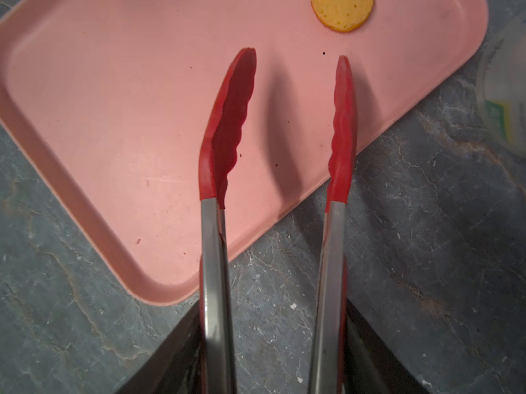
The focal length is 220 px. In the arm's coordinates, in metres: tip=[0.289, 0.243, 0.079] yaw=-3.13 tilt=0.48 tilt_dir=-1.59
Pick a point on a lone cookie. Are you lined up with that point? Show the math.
Lone cookie: pixel (342, 15)
Going straight down, the gripper lands at: (273, 265)
Gap right in the image ≈ 0.045 m
Gap up in the image ≈ 0.163 m
Image right, in the arm's axes = (cos(yaw), sin(yaw)) = (cos(-3.13), sin(-3.13)) = (-1.000, -0.012)
Image up, in the arm's axes = (-sin(yaw), cos(yaw)) = (0.012, -1.000)
Move = gap right × image right + gap up × image up = 0.045 × (-1.000, -0.012) + 0.163 × (0.012, -1.000) = (-0.043, -0.164) m
Target = tip + move = (0.289, 0.243) + (-0.043, -0.164) = (0.246, 0.079) m
Distance to move = √((-0.043)² + (-0.164)²) = 0.170 m
Lined up (within 0.02 m)? 0.170 ≥ 0.02, so no
